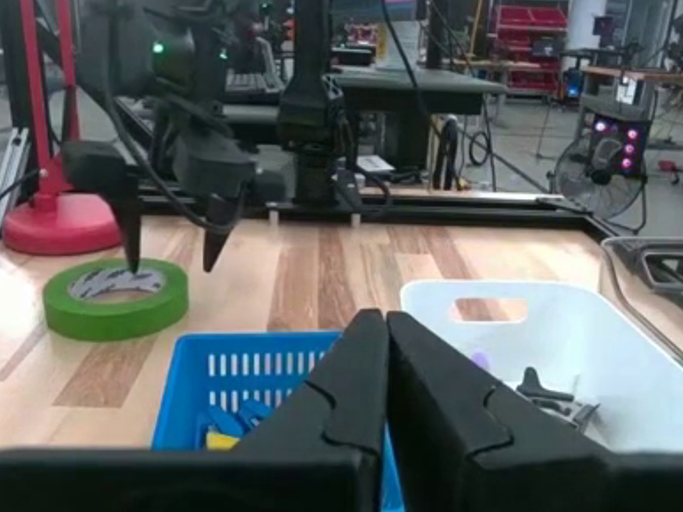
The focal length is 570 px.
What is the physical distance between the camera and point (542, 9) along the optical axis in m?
3.935

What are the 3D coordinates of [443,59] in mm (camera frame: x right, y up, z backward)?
(264, 510, -1470)

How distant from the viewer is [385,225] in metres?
0.750

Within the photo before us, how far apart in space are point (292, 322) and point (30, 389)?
20.6 cm

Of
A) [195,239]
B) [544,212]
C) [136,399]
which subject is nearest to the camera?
[136,399]

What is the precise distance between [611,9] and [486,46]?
2.869 ft

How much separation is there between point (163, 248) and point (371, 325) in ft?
1.914

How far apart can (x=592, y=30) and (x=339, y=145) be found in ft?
13.024

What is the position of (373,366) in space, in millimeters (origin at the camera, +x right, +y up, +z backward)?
(4, -15, -80)

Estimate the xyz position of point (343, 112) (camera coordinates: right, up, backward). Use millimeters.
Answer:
(2, 184, -728)

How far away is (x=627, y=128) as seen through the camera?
3.201 meters

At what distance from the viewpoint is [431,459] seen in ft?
0.240

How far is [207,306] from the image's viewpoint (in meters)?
0.519

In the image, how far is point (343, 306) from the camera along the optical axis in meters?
0.532

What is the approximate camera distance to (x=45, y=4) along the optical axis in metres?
0.604

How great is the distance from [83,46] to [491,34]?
13.224ft

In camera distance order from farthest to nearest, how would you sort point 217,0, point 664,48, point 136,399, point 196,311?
point 664,48
point 196,311
point 217,0
point 136,399

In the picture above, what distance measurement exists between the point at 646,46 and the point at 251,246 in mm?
4111

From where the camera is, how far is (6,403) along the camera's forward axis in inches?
14.76

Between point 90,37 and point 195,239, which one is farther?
point 195,239

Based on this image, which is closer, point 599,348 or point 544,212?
point 599,348

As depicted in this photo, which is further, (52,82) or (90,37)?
(52,82)

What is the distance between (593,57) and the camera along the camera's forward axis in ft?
12.724
